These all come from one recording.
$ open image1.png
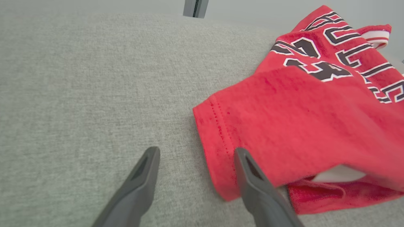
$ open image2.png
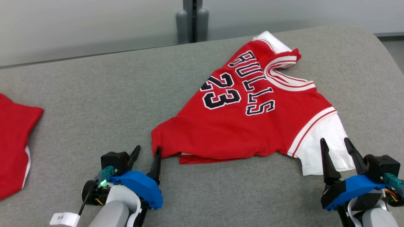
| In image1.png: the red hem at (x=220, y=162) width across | 1.7 cm |
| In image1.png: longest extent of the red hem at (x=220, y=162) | 6.5 cm |
